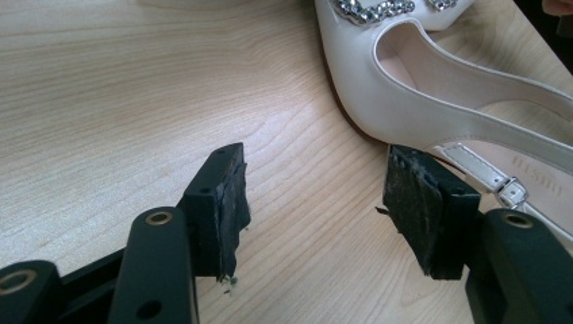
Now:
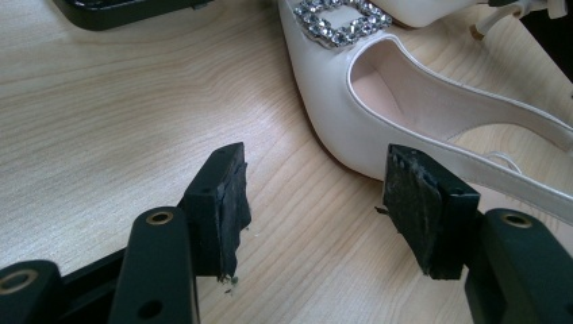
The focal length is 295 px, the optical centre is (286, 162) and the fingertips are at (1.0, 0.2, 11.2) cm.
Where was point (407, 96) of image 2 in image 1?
[425, 78]
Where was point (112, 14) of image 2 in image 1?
out of view
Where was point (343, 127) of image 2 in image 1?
[367, 95]
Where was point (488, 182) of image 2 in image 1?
[496, 139]
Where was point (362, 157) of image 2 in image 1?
[384, 124]
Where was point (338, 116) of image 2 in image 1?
[363, 85]
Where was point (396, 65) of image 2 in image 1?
[416, 48]
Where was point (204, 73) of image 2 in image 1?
[245, 41]
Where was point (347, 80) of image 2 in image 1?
[373, 53]
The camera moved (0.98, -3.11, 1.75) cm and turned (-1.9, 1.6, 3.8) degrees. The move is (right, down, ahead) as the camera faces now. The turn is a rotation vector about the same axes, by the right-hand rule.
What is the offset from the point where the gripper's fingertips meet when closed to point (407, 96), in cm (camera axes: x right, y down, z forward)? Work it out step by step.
In image 1: (425, 78)
Lens distortion: small
Corrected for the turn = (425, 78) rotated by (1.9, -1.6, -3.8) degrees = (410, 60)
Disparity in y = 60 - 96 = -36 px
Pixels from centre = 60 - 162 = -102 px
Depth = (focal length * move down - pixels from centre * move ahead) / disparity = (295 * (-3.11) - (-102) * 1.75) / (-36) = (-917.45 - (-178.5)) / (-36) = -738.95 / (-36) = 20.5 cm
Right of the camera = (x - centre x) * depth / focal length = (407 - 286) * 20.5 / 295 = 8.4 cm
Down from the camera = (y - centre y) * depth / focal length = (96 - 162) * 20.5 / 295 = -4.6 cm
From the fingertips = (right, down, depth) - fingertips = (8.4, -4.6, 20.5) - (1.0, 0.2, 11.2) = (7.4, -4.8, 9.3) cm
Is that point where the fingertips would close? no
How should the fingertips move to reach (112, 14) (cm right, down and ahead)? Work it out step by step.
In image 1: out of view, so can't triangulate
Depth by eye ~ 14.6 cm
Right of the camera = (x - centre x) * depth / focal length = (112 - 286) * 14.6 / 295 = -8.6 cm
Down from the camera = (y - centre y) * depth / focal length = (14 - 162) * 14.6 / 295 = -7.3 cm
From the fingertips = (right, down, depth) - fingertips = (-8.6, -7.3, 14.6) - (1.0, 0.2, 11.2) = (-9.6, -7.5, 3.4) cm
Is that point where the fingertips would close? no
